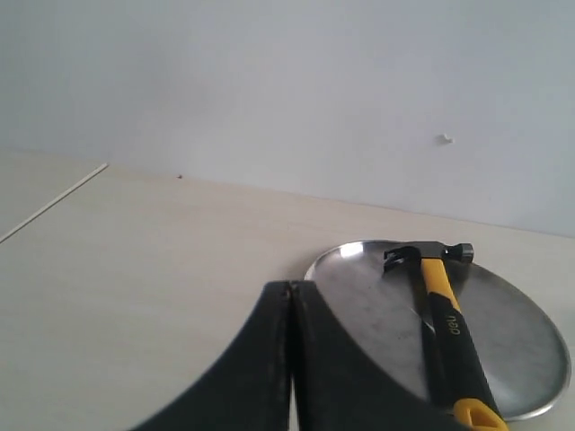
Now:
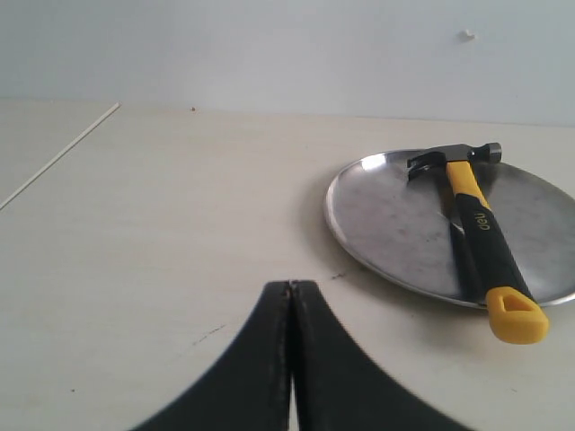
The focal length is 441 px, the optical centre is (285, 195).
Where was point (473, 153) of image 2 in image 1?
[446, 251]
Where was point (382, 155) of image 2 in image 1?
[360, 244]
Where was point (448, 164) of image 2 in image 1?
[423, 261]
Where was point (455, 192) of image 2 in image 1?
[428, 290]
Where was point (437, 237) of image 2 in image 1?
[409, 335]
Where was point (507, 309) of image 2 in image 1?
[474, 423]
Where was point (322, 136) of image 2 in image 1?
[303, 217]
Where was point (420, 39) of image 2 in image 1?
[402, 137]
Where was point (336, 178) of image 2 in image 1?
[314, 262]
